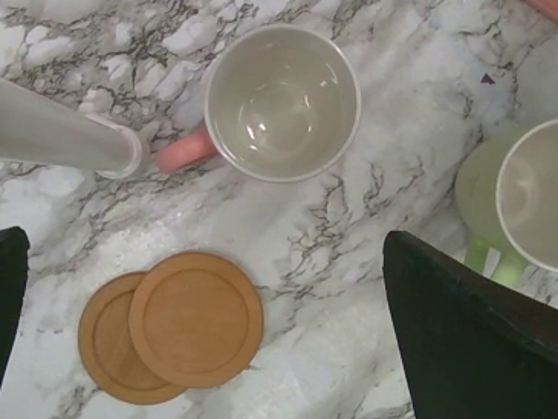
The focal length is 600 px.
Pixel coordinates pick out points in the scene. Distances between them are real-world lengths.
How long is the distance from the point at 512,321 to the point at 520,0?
0.380 metres

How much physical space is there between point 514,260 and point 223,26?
23.6cm

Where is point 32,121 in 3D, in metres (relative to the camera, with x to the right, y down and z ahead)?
(-0.084, -0.030, 0.198)

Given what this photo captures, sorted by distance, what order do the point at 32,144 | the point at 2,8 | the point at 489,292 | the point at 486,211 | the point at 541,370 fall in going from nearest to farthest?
the point at 541,370 < the point at 489,292 < the point at 32,144 < the point at 486,211 < the point at 2,8

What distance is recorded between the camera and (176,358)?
15.79 inches

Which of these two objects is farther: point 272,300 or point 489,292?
point 272,300

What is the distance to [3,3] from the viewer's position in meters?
0.399

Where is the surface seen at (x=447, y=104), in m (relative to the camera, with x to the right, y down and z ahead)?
(0.114, -0.072, 0.414)

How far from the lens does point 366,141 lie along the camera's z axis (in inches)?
16.28

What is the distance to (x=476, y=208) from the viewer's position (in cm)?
35.6

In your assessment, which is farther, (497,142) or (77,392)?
(77,392)

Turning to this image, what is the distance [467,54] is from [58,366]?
0.355 metres

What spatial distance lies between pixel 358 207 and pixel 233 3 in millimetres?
165

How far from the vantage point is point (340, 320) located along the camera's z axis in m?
0.419

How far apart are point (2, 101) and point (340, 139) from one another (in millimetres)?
192

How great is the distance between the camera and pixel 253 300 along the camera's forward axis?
40.3 cm

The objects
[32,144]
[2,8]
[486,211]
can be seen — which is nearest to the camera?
[32,144]

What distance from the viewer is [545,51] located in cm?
41.5

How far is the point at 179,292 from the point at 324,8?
0.217m

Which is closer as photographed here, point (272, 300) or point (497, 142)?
point (497, 142)

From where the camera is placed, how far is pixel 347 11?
409 mm

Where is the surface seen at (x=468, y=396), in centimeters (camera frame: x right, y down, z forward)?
(3.1, 3.1, 10.3)

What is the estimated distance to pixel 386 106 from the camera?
0.413 m
